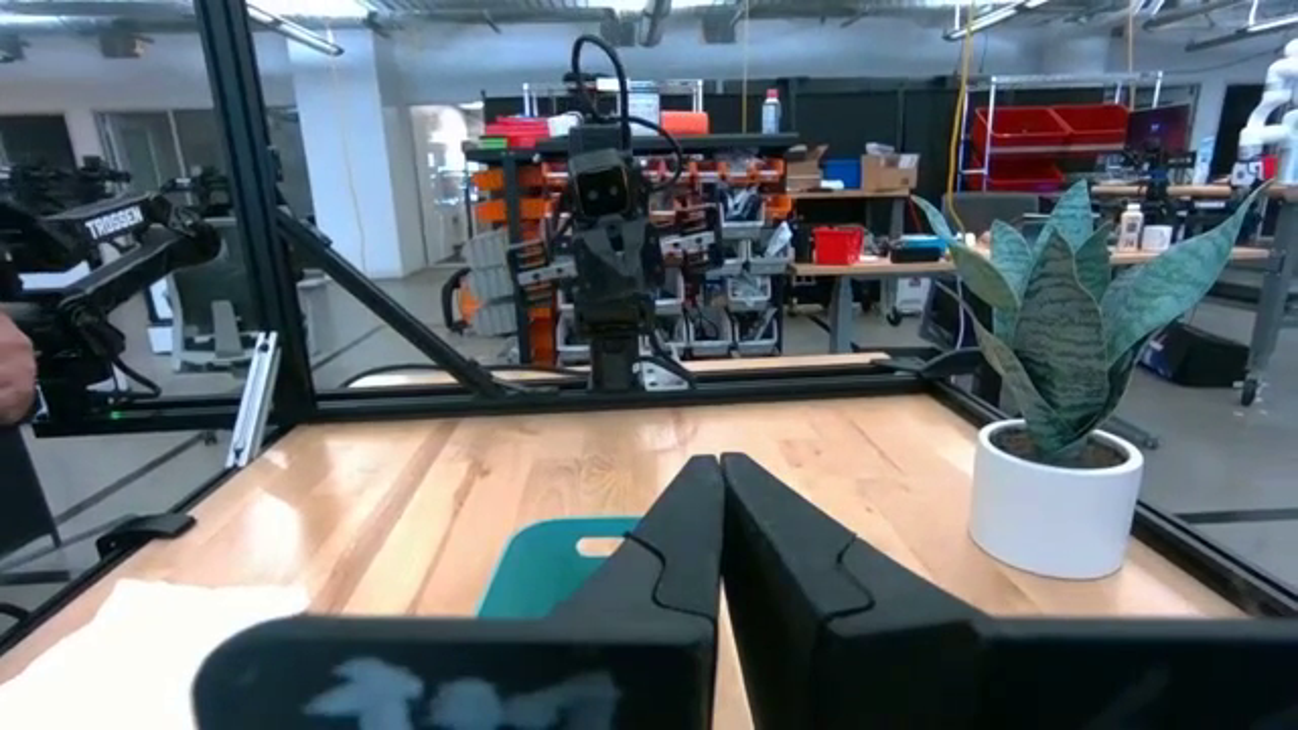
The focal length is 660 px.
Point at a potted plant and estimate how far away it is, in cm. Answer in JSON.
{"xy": [1079, 317], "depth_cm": 36.1}
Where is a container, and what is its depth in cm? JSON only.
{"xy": [542, 568], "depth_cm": 38.0}
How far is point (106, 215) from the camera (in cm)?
74.9
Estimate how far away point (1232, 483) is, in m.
2.173
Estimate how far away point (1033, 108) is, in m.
3.447
